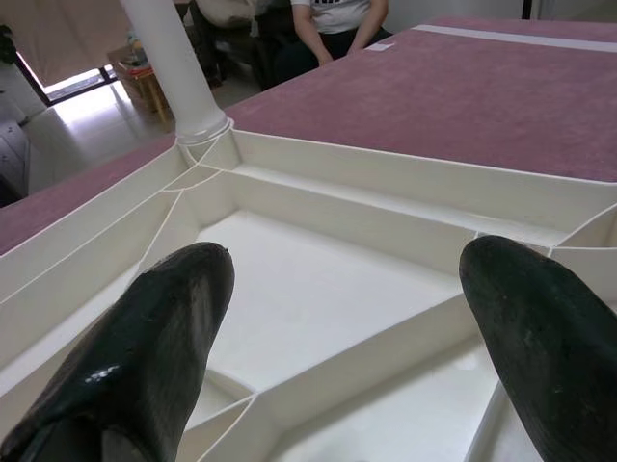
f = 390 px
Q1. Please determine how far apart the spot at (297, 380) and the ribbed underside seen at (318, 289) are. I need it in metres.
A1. 0.079

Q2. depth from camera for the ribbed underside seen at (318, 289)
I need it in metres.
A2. 0.231

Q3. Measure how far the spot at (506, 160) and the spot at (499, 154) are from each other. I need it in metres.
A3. 0.010

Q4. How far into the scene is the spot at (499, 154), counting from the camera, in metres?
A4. 0.319

